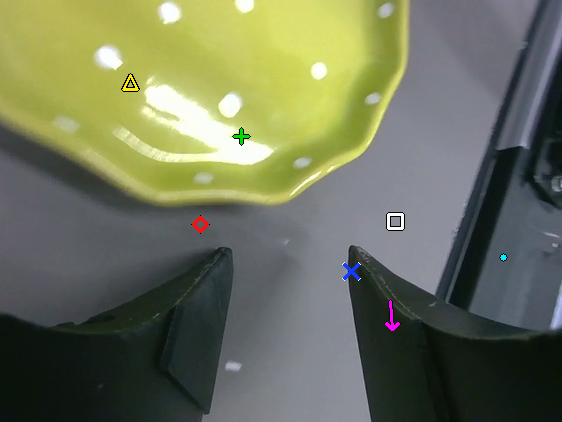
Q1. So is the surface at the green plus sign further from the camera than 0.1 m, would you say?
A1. yes

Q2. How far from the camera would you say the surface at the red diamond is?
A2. roughly 0.144 m

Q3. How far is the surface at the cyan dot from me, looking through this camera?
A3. roughly 0.263 m

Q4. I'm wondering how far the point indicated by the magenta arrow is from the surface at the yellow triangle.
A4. roughly 0.123 m

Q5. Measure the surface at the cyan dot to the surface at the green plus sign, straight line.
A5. roughly 0.229 m

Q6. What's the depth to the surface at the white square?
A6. roughly 0.204 m

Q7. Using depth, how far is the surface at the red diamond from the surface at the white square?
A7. roughly 0.117 m

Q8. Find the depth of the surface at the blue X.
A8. roughly 0.137 m

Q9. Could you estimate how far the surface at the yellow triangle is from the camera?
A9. roughly 0.128 m

